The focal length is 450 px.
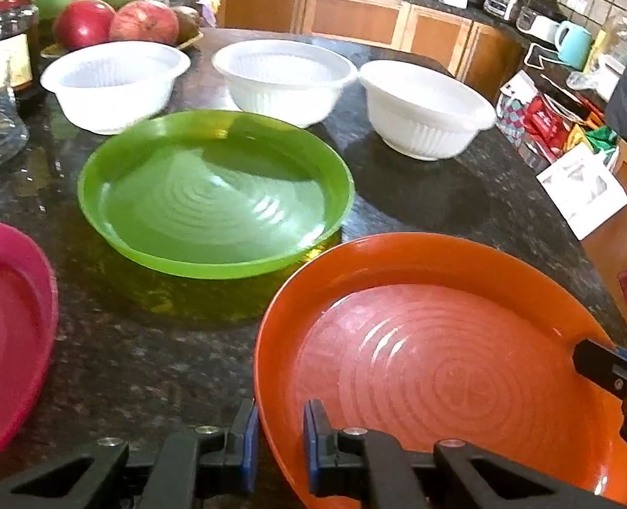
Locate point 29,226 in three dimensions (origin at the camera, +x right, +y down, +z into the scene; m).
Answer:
(-0.193, -0.025, 0.262)

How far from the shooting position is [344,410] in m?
0.172

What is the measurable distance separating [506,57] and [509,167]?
2.581 metres

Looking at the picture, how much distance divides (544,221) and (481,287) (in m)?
0.199

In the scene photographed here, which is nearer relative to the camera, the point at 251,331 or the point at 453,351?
the point at 453,351

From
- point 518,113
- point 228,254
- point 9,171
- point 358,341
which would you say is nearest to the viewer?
point 358,341

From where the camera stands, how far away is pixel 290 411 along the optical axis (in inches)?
6.55

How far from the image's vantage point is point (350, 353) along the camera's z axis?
7.61 inches

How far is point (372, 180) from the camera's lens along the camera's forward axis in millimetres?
360

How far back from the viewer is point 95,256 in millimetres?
252

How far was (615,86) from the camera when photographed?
4.270 feet

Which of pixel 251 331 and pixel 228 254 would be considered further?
pixel 228 254

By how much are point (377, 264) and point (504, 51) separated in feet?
9.334

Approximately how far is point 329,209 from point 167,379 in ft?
0.531

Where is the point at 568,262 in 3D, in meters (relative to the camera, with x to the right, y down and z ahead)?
(0.218, 0.001, 0.337)

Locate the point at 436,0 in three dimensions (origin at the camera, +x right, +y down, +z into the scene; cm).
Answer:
(75.0, -155.0, 231.2)

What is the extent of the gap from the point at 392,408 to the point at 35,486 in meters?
0.142

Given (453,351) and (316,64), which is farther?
(316,64)

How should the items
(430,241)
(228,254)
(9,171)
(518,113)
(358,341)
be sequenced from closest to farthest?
(358,341)
(430,241)
(228,254)
(9,171)
(518,113)

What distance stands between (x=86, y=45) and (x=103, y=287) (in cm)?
37.3

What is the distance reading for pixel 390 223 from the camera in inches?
12.71

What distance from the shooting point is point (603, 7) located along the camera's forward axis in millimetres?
1696

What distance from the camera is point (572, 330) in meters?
0.207
